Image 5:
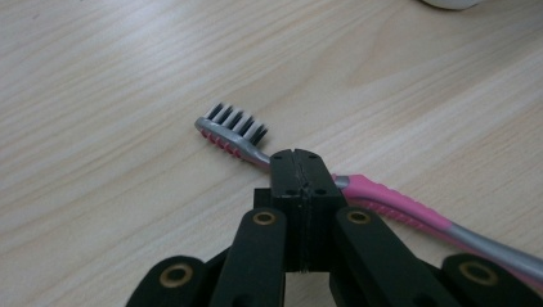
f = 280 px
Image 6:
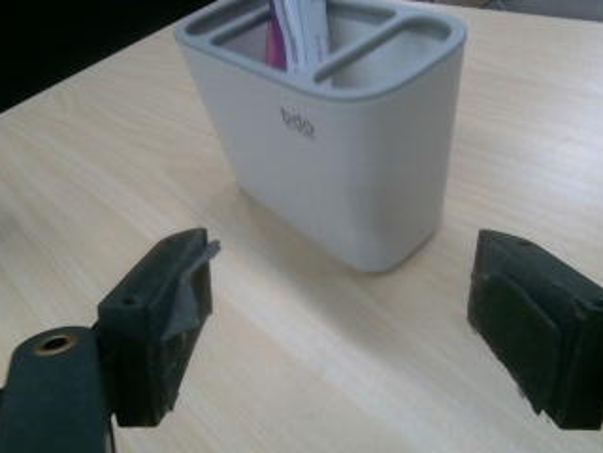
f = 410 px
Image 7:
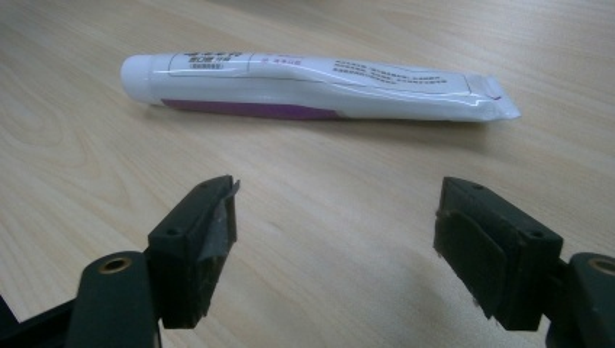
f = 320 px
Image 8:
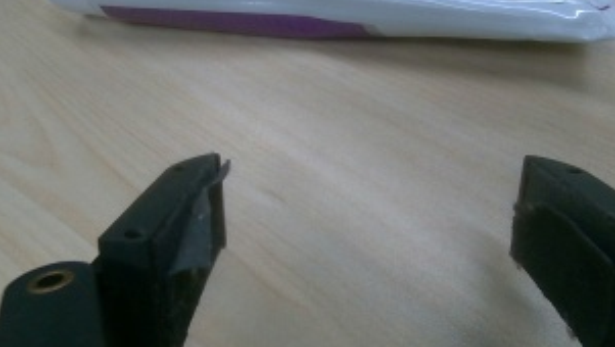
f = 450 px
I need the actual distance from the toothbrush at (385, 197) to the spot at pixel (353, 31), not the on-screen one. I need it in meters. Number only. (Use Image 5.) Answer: 0.103
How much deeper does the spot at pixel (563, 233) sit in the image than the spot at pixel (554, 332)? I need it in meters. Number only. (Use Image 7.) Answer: 0.061
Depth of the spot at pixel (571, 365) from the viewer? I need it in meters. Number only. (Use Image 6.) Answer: 0.068
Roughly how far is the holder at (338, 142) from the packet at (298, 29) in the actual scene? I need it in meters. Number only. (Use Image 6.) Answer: 0.077
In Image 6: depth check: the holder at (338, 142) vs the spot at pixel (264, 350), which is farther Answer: spot at pixel (264, 350)
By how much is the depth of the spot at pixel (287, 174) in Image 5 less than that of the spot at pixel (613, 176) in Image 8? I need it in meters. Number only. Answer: 0.037
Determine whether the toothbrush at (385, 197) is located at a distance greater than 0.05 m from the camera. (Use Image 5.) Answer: yes
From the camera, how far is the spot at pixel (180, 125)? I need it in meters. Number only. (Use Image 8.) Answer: 0.155
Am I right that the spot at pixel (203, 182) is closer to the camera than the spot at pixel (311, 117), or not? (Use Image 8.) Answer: yes
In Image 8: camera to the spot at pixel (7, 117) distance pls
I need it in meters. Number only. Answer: 0.169
